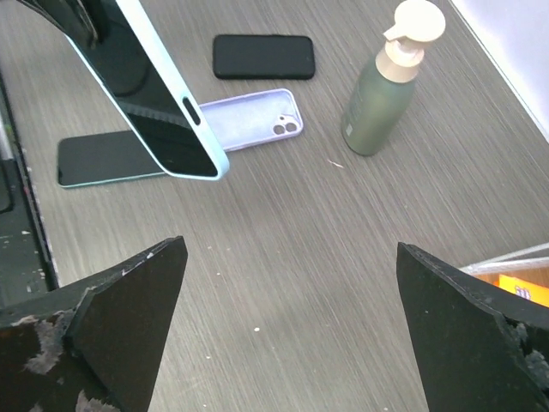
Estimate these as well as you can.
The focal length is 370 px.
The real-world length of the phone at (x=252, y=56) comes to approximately 150 mm.
